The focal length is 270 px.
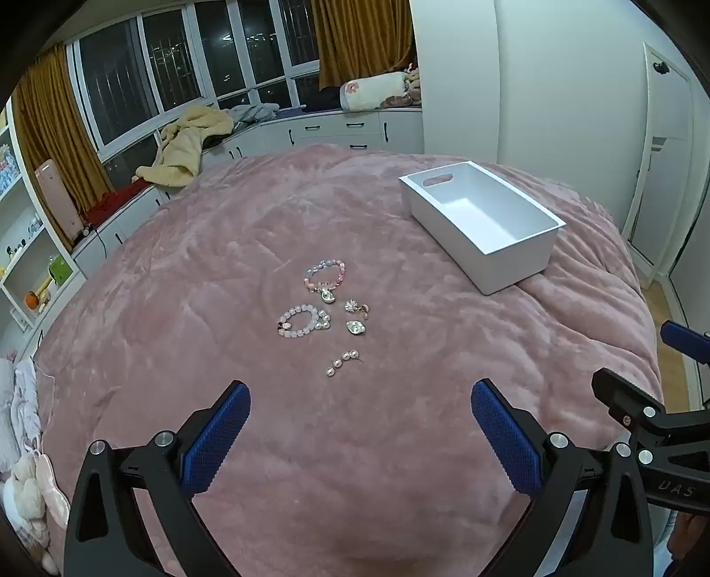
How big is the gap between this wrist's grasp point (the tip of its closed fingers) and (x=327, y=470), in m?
0.217

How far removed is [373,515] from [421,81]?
147.3 cm

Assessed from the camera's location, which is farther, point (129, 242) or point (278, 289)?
point (129, 242)

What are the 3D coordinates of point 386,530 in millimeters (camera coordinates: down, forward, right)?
(240, 215, 31)

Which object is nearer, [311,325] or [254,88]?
[311,325]

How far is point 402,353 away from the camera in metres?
0.358

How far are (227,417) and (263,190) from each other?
72.3 cm

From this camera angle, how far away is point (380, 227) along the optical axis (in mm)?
550

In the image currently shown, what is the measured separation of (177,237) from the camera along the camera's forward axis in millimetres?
705

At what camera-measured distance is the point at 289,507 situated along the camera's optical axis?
24.6 centimetres

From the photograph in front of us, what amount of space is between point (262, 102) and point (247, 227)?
2.649 meters

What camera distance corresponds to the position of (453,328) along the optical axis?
36.5 cm

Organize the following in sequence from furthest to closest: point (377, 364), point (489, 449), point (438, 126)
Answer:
point (438, 126), point (377, 364), point (489, 449)

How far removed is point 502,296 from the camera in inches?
15.28

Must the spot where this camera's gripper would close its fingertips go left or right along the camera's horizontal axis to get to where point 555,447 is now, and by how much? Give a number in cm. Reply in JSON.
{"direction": "right", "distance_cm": 6.1}

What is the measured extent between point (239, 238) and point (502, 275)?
53.5cm

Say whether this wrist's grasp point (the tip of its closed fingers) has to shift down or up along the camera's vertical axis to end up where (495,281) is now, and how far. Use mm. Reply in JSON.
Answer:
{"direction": "up", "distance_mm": 72}

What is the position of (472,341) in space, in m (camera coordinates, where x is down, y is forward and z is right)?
(0.049, 0.344, 0.156)

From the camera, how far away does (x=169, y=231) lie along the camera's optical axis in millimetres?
753

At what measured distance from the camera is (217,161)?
1569mm

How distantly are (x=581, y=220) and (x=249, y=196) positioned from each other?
2.754 ft

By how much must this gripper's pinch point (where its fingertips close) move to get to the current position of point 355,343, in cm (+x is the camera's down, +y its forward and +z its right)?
(1.9, 25.3, -0.2)

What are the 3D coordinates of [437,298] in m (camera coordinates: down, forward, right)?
(-0.012, 0.407, 0.123)

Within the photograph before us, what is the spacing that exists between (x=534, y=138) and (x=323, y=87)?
176.1 centimetres

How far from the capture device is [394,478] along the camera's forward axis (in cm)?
25.5

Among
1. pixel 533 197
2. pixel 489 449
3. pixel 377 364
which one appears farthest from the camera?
pixel 533 197

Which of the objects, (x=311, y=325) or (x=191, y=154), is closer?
(x=311, y=325)
